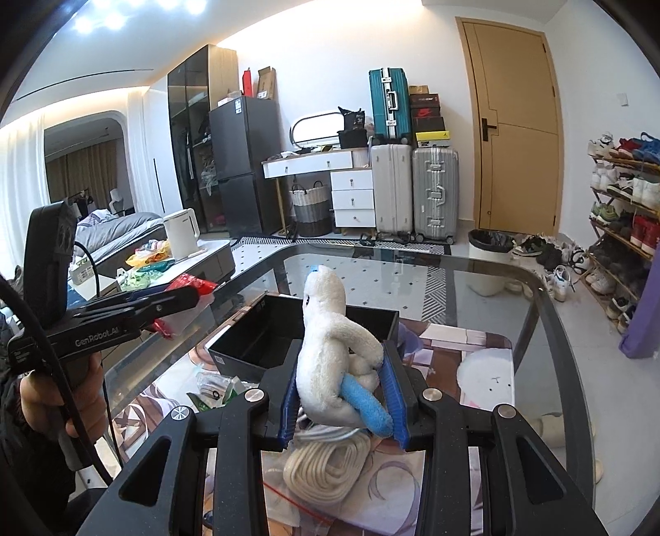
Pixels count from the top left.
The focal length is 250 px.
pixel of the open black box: (256, 355)
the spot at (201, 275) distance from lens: 1.01 m
